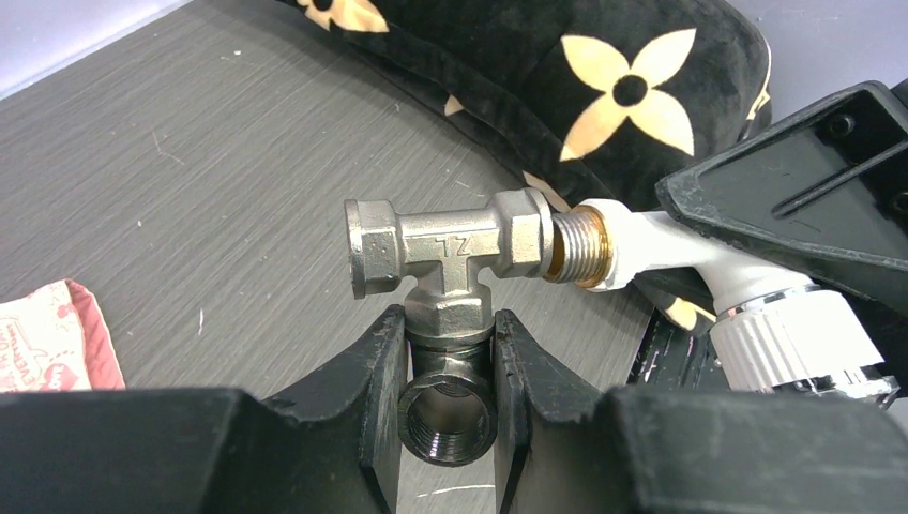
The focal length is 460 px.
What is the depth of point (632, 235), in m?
0.128
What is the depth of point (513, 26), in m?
0.473
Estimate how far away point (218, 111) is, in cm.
52.6
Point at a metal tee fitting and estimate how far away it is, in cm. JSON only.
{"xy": [436, 246], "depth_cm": 11.9}
